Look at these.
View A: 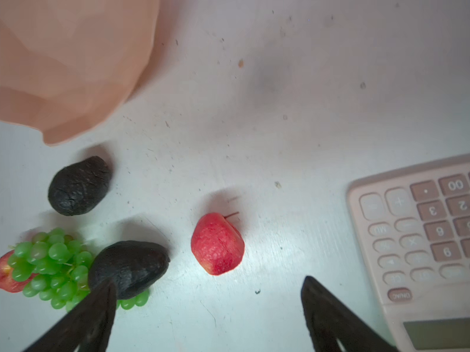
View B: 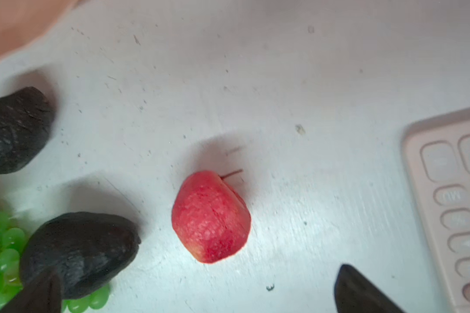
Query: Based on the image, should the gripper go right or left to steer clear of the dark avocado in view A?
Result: right
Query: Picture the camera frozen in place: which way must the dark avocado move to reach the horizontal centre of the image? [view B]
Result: right
